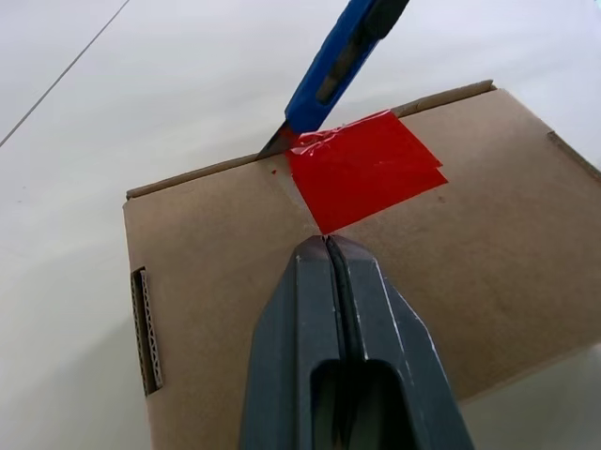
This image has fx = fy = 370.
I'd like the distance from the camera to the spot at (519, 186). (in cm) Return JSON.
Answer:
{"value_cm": 11.7}
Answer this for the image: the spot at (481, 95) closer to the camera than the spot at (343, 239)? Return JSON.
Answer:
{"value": false}
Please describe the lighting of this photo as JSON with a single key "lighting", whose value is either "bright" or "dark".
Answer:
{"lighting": "bright"}
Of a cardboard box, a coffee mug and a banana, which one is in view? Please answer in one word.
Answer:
Box
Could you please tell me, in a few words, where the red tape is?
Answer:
On top of the cardboard box
